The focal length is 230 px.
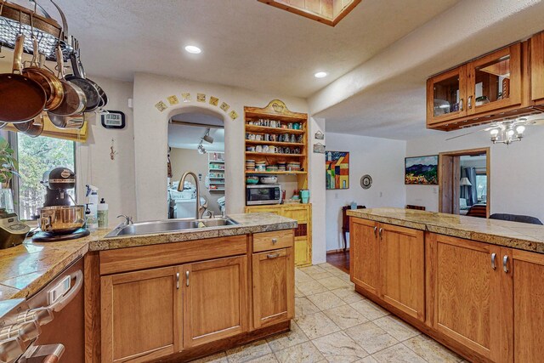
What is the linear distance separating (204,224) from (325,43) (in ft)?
6.65

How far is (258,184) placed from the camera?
349 centimetres

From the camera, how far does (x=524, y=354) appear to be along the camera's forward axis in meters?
1.34

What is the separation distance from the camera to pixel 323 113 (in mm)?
3484

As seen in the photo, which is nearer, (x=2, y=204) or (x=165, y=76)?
(x=2, y=204)

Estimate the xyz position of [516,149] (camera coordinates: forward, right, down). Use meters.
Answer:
(3.84, 4.00, -0.53)

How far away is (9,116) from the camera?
1.10 m

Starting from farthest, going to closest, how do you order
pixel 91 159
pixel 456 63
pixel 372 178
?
pixel 372 178
pixel 91 159
pixel 456 63

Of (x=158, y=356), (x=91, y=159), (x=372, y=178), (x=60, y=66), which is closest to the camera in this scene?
(x=60, y=66)

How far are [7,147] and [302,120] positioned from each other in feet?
10.5

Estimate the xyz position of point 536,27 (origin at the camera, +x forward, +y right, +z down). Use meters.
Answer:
(1.51, 1.71, -0.99)

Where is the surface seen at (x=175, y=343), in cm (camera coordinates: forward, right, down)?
(158, -65, 109)

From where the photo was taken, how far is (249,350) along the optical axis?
1.79 meters

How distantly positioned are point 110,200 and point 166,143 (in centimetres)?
99

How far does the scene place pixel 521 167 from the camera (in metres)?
3.77

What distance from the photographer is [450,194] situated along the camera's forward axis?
4.97 metres

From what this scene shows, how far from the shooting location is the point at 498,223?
1.86m

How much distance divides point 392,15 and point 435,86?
857 mm

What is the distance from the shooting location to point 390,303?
220 centimetres

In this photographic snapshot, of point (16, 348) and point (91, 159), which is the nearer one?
point (16, 348)

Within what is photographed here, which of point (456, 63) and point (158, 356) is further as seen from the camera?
point (456, 63)

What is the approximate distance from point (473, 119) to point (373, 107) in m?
1.32

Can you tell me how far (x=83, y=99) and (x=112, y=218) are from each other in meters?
2.00
